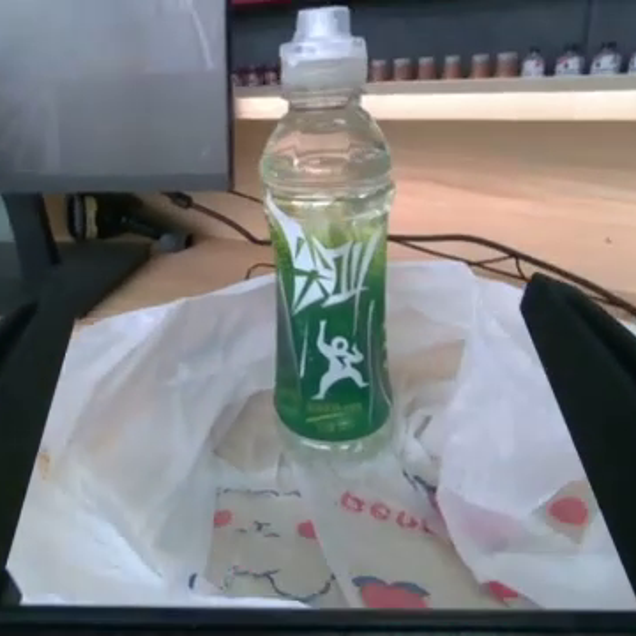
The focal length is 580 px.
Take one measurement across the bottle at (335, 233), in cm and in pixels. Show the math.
True size ≈ 5.3 cm
Endpoints: (273, 237), (386, 230)
Size in pixels = √((386 − 273)² + (237 − 230)²) = 113 px
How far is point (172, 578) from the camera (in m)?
0.262
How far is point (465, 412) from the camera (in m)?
0.282
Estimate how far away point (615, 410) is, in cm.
9.2
